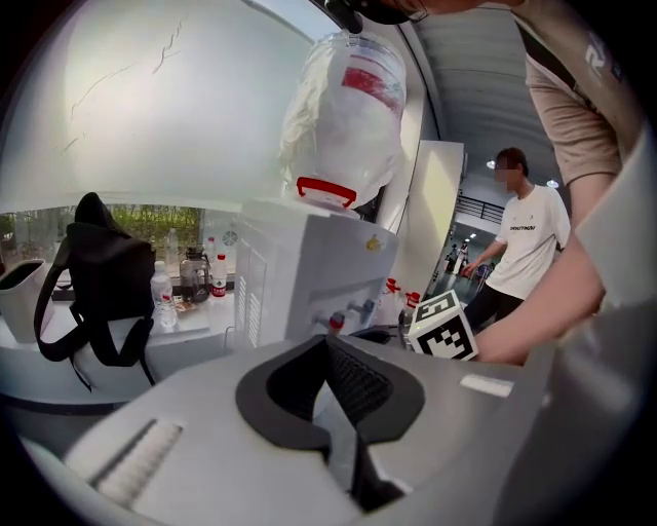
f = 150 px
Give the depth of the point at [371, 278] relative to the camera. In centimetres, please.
31
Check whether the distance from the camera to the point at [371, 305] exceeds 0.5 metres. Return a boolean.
False
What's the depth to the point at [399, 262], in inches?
53
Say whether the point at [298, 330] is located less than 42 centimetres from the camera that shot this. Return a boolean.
True
